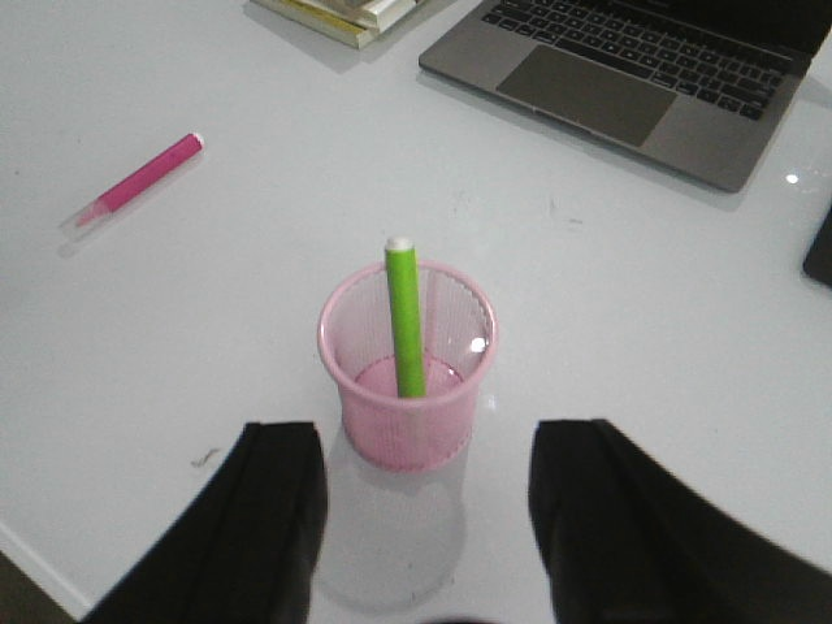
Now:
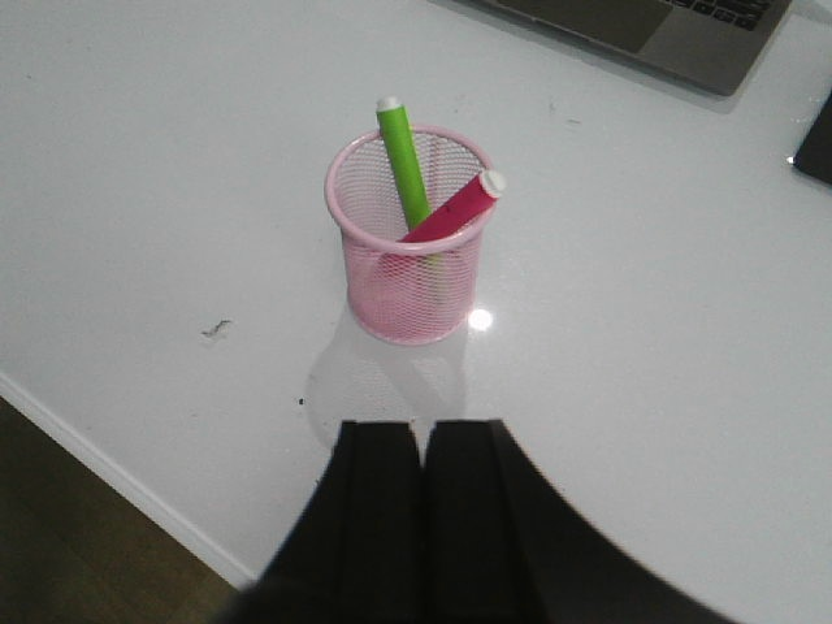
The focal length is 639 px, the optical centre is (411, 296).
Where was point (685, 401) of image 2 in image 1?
hidden
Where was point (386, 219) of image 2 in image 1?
[383, 340]
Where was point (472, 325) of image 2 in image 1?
[472, 452]
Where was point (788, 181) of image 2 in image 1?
[797, 287]
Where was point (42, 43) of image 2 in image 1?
[38, 133]
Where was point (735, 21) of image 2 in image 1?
[740, 110]
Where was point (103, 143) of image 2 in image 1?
[97, 244]
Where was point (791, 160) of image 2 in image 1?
[800, 265]
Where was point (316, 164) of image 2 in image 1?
[313, 267]
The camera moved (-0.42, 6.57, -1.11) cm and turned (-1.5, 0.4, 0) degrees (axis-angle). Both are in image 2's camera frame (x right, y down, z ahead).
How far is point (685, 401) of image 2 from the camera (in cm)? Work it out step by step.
In image 1: hidden, so can't triangulate
Depth by eye ≈ 37.1 cm
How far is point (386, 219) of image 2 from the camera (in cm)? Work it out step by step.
In image 1: (383, 340)
Lens distortion: small
Corrected for the turn = (383, 340) rotated by (1.5, -0.4, 0) degrees = (379, 323)
Parallax in y = 323 - 219 = 104 px
Pixels from centre = 323 - 296 = 27 px
Depth = (focal length · move down - pixels from centre · move ahead) / parallax = (639 · 6.57 - 27 · (-1.11)) / 104 = (4198.23 - (-29.97)) / 104 = 4228.2 / 104 = 40.7 cm
